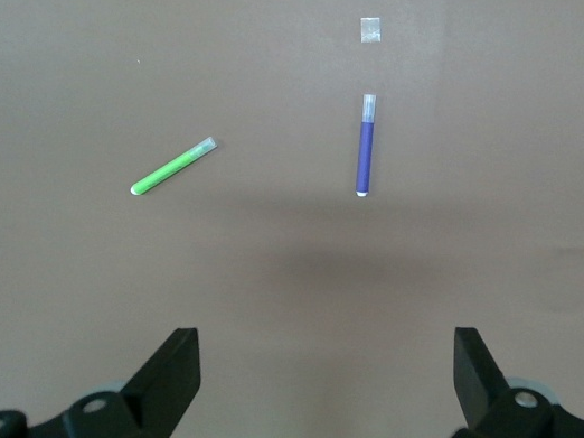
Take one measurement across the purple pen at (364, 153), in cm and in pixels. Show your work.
True span ~ 13.1 cm
Edge pixels: (361, 196), (369, 95)
Span in pixels = sqrt((369 - 361)**2 + (196 - 95)**2) = 101 px
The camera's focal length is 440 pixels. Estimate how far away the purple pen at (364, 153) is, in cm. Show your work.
Distance = focal length * true span / span in pixels = 440 * 13.1 / 101 = 57.1 cm
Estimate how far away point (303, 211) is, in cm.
58.3
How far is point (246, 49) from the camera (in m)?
0.555
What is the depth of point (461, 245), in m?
0.582
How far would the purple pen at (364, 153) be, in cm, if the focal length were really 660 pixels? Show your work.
Distance = focal length * true span / span in pixels = 660 * 13.1 / 101 = 85.6 cm
